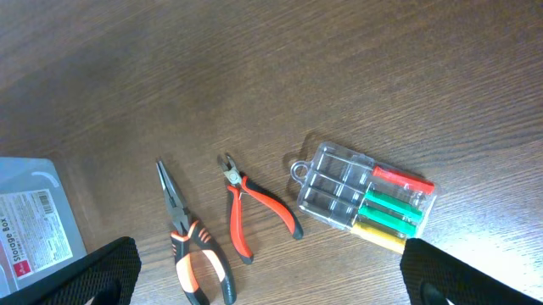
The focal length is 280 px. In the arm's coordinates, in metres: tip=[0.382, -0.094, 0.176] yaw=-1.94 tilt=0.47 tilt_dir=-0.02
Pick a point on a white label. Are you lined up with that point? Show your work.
White label: pixel (32, 234)
Spot straight below the gripper: (301, 188)
Error right in the image ≈ -0.256 m
Error up in the image ≈ -0.044 m
Image right, in the arm's axes = (cos(yaw), sin(yaw)) = (cos(-1.94), sin(-1.94)) = (-0.361, -0.933)
Image up, in the arm's axes = (-sin(yaw), cos(yaw)) = (0.933, -0.361)
Move = error right · image right + error up · image up = -0.256 · (-0.361, -0.933) + (-0.044) · (0.933, -0.361) = (0.051, 0.255) m
Target = tip + move = (0.382, -0.094) + (0.051, 0.255) = (0.433, 0.161) m
Length of the move = √(0.051² + 0.255²) = 0.260 m
Lined up (within 0.02 m)? 0.260 ≥ 0.02, so no
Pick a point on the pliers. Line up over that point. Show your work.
Pliers: pixel (193, 231)
Spot straight below the gripper: (301, 188)
Error right in the image ≈ -0.111 m
Error up in the image ≈ -0.046 m
Image right, in the arm's axes = (cos(yaw), sin(yaw)) = (cos(-1.94), sin(-1.94)) = (-0.361, -0.933)
Image up, in the arm's axes = (-sin(yaw), cos(yaw)) = (0.933, -0.361)
Move = error right · image right + error up · image up = -0.111 · (-0.361, -0.933) + (-0.046) · (0.933, -0.361) = (-0.003, 0.120) m
Target = tip + move = (0.382, -0.094) + (-0.003, 0.120) = (0.379, 0.026) m
Length of the move = √((-0.003)² + 0.120²) = 0.120 m
Lined up before the move (within 0.02 m)? 0.120 ≥ 0.02, so no
